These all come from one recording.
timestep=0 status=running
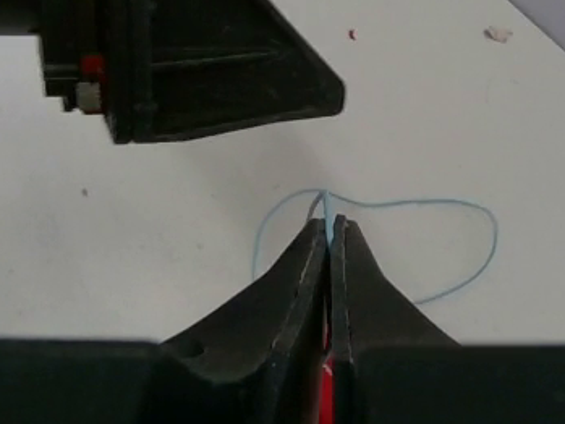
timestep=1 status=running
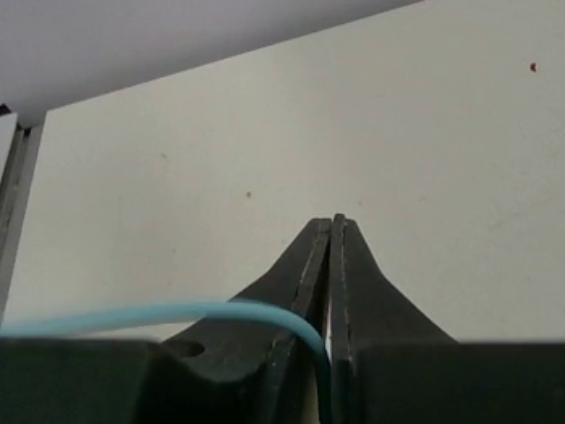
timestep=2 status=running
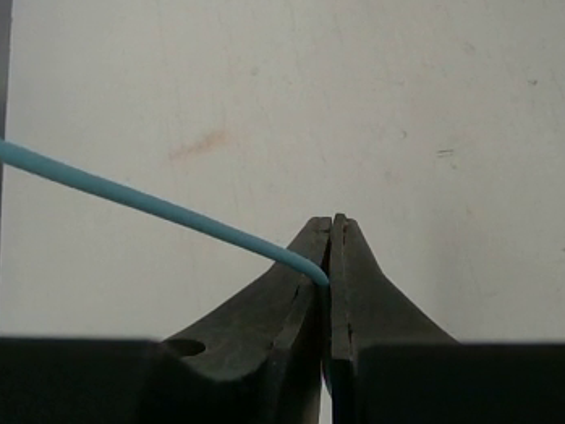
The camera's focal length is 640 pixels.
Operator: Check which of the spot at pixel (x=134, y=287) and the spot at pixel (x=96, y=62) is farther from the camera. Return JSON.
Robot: {"answer": "spot at pixel (x=96, y=62)"}
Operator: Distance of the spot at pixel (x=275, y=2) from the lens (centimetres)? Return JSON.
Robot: {"answer_cm": 30.2}
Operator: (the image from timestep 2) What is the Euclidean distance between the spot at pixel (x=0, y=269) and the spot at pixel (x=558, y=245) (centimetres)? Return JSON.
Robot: {"answer_cm": 23.8}
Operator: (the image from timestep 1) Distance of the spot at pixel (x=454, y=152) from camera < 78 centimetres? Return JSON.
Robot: {"answer": true}
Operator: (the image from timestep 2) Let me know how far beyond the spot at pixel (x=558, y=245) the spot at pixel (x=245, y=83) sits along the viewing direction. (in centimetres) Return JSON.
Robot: {"answer_cm": 7.7}
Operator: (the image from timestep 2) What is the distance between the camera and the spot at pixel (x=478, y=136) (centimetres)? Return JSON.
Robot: {"answer_cm": 23.9}
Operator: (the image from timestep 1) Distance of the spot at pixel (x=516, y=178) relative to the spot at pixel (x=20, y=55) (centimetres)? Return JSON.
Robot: {"answer_cm": 56.0}
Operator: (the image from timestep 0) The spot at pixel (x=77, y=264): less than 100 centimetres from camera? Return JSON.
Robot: {"answer": true}
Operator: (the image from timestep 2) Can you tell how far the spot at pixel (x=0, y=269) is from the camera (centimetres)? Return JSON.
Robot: {"answer_cm": 30.0}
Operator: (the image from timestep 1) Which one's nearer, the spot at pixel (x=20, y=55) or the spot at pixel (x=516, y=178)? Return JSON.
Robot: {"answer": "spot at pixel (x=516, y=178)"}
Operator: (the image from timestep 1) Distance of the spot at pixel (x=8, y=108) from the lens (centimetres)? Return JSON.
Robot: {"answer_cm": 77.9}
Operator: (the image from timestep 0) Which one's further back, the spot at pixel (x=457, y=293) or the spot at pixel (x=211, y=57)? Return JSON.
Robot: {"answer": "spot at pixel (x=457, y=293)"}
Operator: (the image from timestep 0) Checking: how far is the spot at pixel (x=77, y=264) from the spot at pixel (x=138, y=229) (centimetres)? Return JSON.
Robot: {"answer_cm": 5.1}
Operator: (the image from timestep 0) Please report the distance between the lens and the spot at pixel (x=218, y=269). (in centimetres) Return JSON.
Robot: {"answer_cm": 49.9}
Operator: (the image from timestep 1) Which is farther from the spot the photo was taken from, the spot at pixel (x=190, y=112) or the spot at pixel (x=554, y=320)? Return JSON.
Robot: {"answer": "spot at pixel (x=190, y=112)"}
